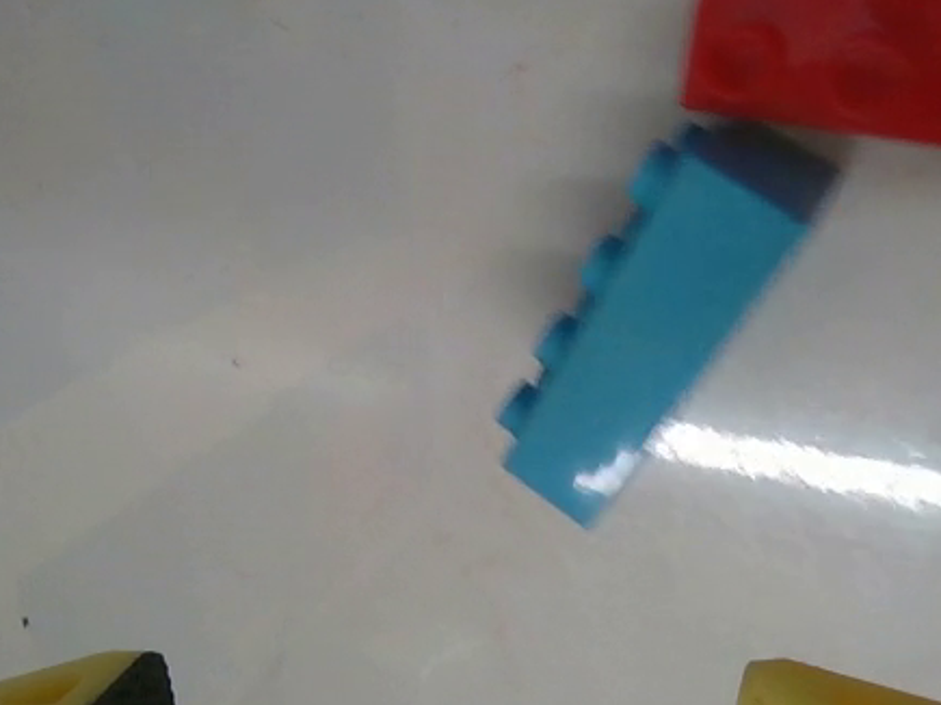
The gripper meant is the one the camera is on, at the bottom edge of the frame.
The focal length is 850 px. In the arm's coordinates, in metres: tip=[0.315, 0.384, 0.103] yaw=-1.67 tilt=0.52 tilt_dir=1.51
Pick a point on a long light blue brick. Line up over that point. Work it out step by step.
Long light blue brick: pixel (660, 325)
Going straight down, the gripper lands at: (623, 458)
Gap right in the image ≈ 0.004 m
Gap up in the image ≈ 0.024 m
Image right, in the arm's axes = (cos(yaw), sin(yaw)) = (cos(-1.67), sin(-1.67)) = (-0.099, -0.995)
Image up, in the arm's axes = (-sin(yaw), cos(yaw)) = (0.995, -0.099)
Move = gap right × image right + gap up × image up = 0.004 × (-0.099, -0.995) + 0.024 × (0.995, -0.099) = (0.023, -0.006) m
Target = tip + move = (0.315, 0.384) + (0.023, -0.006) = (0.338, 0.378) m
Distance to move = √(0.023² + (-0.006)²) = 0.024 m
Lined up already (within 0.02 m)? 0.024 ≥ 0.02, so no
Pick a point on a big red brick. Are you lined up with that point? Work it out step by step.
Big red brick: pixel (920, 1)
Going straight down, the gripper lands at: (623, 458)
Gap right in the image ≈ 0.027 m
Gap up in the image ≈ 0.068 m
Image right, in the arm's axes = (cos(yaw), sin(yaw)) = (cos(-1.67), sin(-1.67)) = (-0.099, -0.995)
Image up, in the arm's axes = (-sin(yaw), cos(yaw)) = (0.995, -0.099)
Move = gap right × image right + gap up × image up = 0.027 × (-0.099, -0.995) + 0.068 × (0.995, -0.099) = (0.065, -0.034) m
Target = tip + move = (0.315, 0.384) + (0.065, -0.034) = (0.380, 0.350) m
Distance to move = √(0.065² + (-0.034)²) = 0.073 m
Lined up (within 0.02 m)? 0.073 ≥ 0.02, so no
